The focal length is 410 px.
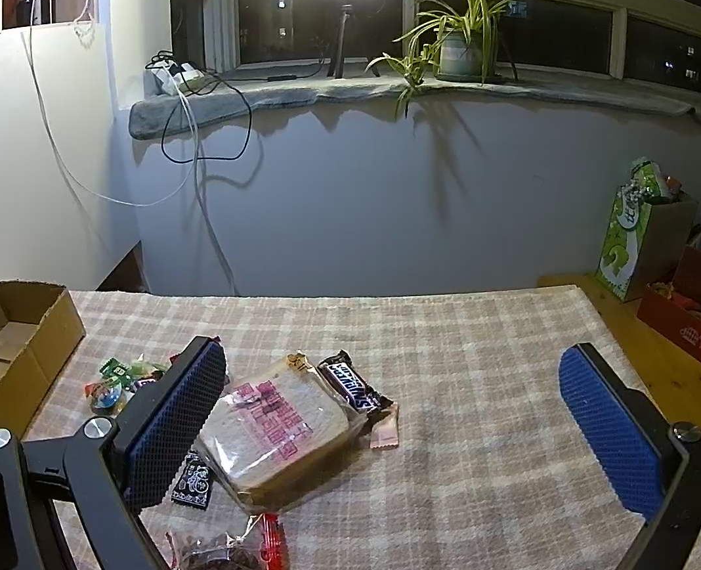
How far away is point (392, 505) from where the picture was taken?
254 millimetres

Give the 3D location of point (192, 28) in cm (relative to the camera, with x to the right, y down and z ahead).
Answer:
(-59.9, -89.0, 115.7)

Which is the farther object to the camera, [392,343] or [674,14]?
[674,14]

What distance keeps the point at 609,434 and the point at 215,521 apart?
269mm

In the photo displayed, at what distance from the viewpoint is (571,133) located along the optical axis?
0.705m

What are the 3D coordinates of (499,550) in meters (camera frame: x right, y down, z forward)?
(0.091, 0.181, 0.212)

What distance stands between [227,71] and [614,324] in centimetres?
149.2

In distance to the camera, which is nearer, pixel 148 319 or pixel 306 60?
pixel 148 319

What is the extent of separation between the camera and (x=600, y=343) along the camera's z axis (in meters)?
0.360

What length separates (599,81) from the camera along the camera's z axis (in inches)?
48.29

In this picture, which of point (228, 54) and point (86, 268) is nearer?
point (86, 268)

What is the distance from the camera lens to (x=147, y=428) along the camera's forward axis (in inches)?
2.98

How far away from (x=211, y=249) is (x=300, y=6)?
1009 mm

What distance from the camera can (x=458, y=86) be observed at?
67.4 centimetres

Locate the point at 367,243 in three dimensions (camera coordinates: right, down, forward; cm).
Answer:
(3.6, -9.0, 86.4)

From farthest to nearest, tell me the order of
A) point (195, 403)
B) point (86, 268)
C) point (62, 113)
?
point (86, 268)
point (62, 113)
point (195, 403)

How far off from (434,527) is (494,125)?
71.6 centimetres

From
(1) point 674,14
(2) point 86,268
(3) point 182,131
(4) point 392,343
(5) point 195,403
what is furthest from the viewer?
(1) point 674,14

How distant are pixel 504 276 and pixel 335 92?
1.834ft

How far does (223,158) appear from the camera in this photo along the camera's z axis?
77.8 centimetres

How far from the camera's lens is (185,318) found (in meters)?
0.444

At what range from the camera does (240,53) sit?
133.6 cm

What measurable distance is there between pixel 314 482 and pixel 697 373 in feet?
2.424
